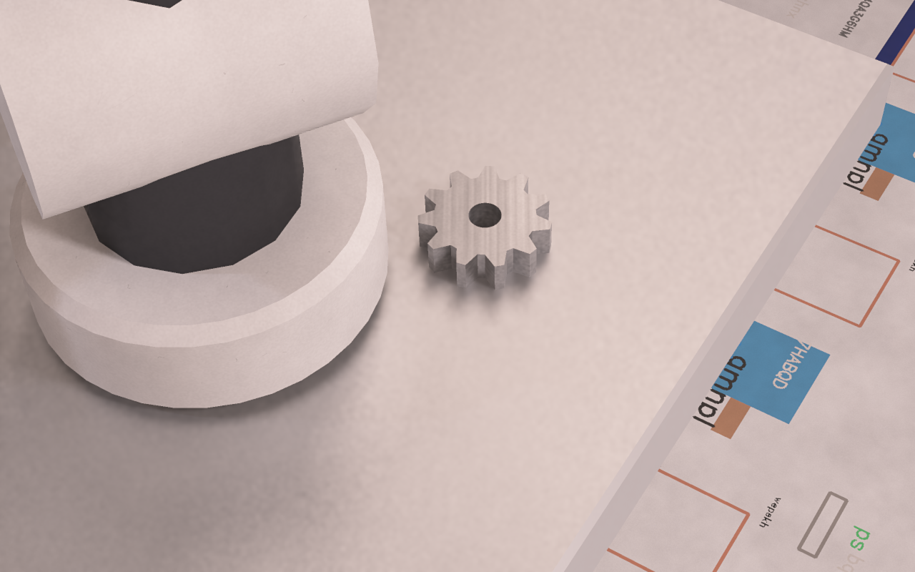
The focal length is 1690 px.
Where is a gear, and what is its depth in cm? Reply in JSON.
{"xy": [478, 244], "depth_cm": 47.7}
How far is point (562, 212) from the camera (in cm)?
49.8
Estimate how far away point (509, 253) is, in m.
0.48
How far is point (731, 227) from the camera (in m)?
0.49
